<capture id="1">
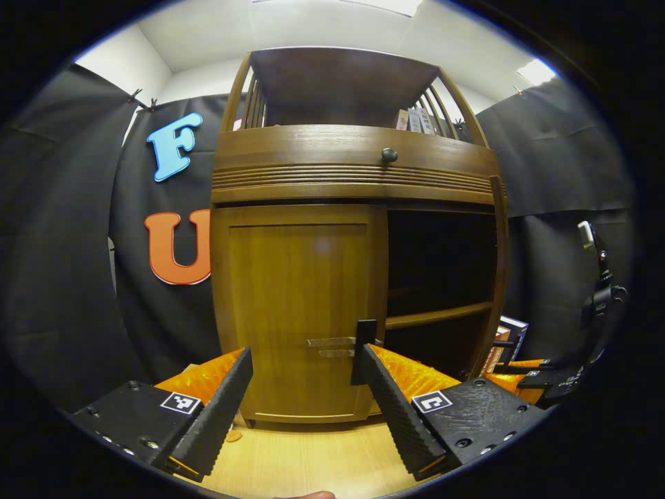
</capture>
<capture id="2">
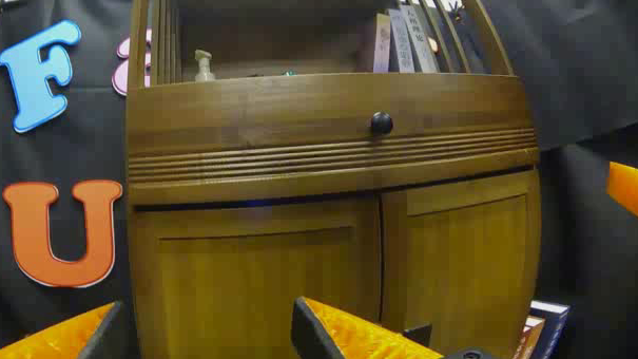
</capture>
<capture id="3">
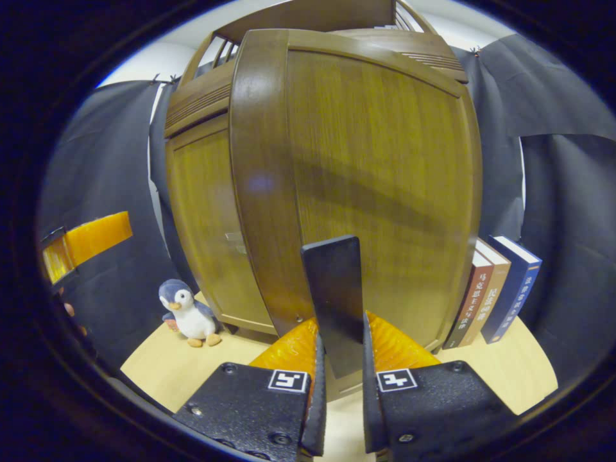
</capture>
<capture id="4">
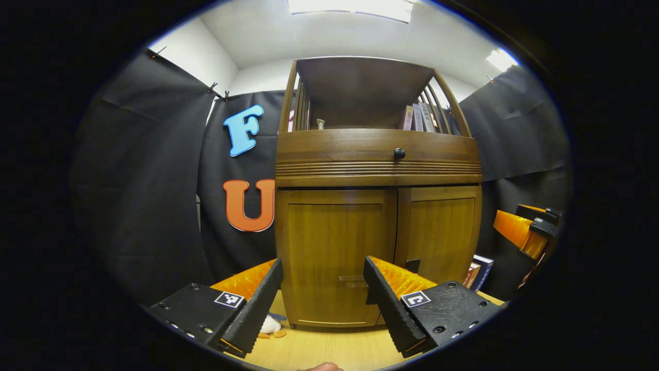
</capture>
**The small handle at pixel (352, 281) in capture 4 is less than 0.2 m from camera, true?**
Nope.

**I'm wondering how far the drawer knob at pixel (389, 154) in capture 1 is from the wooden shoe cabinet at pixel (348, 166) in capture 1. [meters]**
Around 0.068 m.

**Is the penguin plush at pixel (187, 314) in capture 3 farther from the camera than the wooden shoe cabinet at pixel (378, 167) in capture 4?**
Yep.

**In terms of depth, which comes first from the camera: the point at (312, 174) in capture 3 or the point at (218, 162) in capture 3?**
The point at (312, 174) in capture 3.

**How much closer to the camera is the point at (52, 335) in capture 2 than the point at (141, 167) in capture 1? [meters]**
0.465 m.

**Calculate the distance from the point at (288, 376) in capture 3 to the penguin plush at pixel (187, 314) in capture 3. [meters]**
Around 0.543 m.

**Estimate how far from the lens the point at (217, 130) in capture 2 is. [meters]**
Around 0.315 m.

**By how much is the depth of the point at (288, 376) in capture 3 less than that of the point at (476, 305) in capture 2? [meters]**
0.310 m.

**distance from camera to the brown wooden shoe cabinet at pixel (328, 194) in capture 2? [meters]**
Around 0.343 m.

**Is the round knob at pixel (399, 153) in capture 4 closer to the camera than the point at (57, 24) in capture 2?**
Yep.

